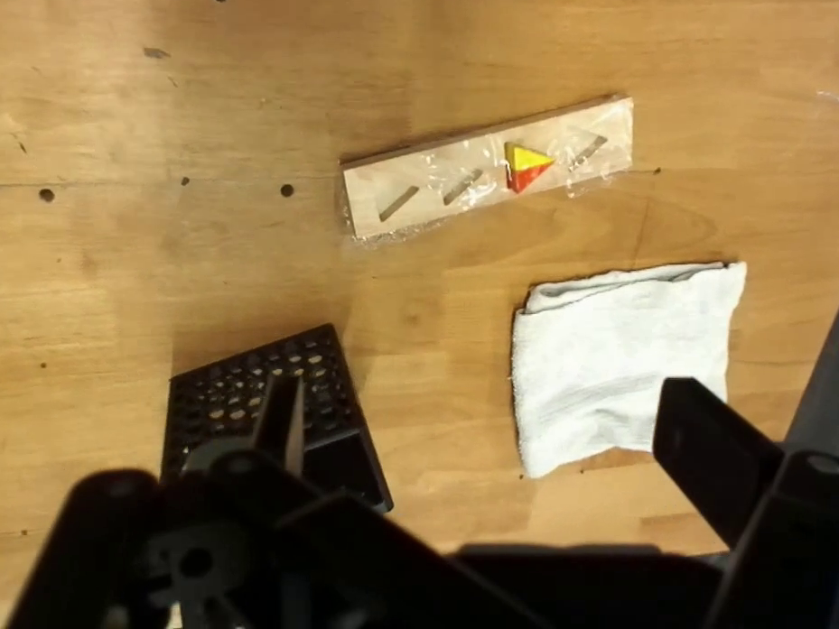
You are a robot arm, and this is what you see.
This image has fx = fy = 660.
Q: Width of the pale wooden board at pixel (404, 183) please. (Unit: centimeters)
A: roughly 6cm
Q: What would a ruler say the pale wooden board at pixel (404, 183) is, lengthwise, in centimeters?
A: 22cm end to end.
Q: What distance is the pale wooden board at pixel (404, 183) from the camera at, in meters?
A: 0.47m from the camera.
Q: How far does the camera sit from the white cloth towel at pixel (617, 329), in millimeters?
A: The white cloth towel at pixel (617, 329) sits about 581mm away.
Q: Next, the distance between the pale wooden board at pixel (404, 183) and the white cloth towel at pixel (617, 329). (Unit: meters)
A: My estimate is 0.25m.
